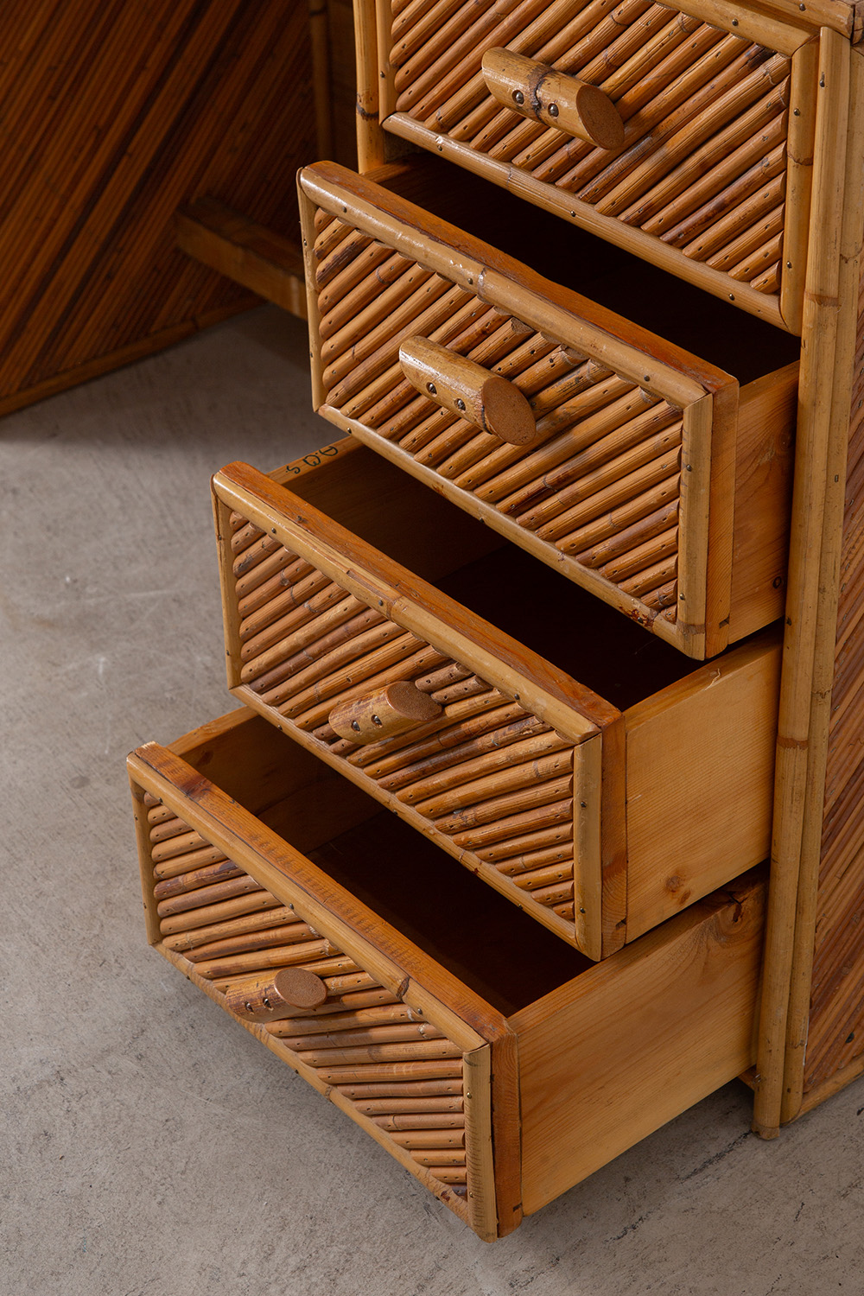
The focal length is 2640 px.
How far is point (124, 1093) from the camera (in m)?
1.787
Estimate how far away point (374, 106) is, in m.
1.601
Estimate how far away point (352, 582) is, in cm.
157.5
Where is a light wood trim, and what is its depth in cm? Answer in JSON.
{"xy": [807, 574], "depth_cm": 149.7}
